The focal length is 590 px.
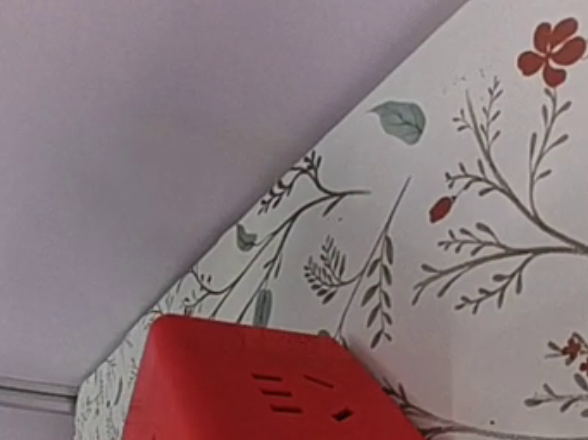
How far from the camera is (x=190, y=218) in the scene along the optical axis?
0.914 ft

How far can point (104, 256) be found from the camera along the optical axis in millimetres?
314

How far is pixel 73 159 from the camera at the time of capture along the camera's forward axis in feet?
0.761

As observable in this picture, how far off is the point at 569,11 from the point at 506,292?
0.217 ft

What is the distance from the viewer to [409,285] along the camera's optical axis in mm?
152

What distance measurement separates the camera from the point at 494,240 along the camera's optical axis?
0.129m

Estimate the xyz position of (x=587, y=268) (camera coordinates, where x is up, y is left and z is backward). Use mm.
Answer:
(-9, -57, -104)

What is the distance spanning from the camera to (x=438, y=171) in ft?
0.497

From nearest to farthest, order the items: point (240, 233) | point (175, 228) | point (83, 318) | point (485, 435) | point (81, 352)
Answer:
point (485, 435)
point (240, 233)
point (175, 228)
point (83, 318)
point (81, 352)

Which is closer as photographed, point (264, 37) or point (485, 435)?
point (485, 435)

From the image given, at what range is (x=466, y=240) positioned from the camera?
0.137m

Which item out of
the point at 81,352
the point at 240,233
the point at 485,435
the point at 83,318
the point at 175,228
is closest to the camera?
the point at 485,435

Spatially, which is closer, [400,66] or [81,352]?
[400,66]

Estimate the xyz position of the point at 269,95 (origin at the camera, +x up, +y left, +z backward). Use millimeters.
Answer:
(43, 8, -203)

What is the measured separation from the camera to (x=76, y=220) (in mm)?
278

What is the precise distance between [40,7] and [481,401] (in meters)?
0.163

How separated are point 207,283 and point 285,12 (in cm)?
15.7

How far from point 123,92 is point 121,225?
102mm

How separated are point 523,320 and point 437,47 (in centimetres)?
8.5

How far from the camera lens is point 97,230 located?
289mm

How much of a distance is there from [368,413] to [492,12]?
0.107 meters

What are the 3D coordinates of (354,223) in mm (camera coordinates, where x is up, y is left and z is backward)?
(-1, -19, -183)

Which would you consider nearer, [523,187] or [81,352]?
[523,187]
